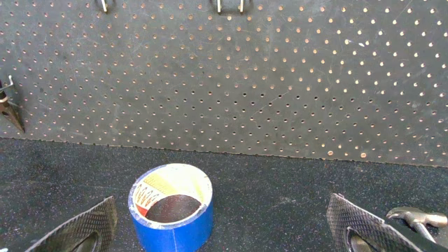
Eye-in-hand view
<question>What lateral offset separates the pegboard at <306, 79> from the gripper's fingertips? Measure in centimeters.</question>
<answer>Roughly 11.2 cm to the right for the pegboard at <306, 79>.</answer>
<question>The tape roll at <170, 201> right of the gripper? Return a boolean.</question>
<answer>false</answer>
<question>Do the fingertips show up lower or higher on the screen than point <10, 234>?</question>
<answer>In the picture, the fingertips appear higher than point <10, 234>.</answer>
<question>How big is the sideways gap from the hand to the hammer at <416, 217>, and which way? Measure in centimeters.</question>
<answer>21.7 cm to the right, roughly.</answer>
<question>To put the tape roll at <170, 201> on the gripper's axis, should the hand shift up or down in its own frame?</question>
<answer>In the gripper frame, the vertical direction toward the tape roll at <170, 201> is down.</answer>
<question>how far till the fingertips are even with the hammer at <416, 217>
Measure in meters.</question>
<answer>0.111 m more.</answer>
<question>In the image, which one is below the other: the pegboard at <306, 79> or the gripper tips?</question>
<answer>The gripper tips appear below the pegboard at <306, 79> in the image.</answer>
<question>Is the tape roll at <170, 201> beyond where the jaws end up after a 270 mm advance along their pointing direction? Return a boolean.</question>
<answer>false</answer>
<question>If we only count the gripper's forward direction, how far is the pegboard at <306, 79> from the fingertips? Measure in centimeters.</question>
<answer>Looks like 24.1 cm.</answer>
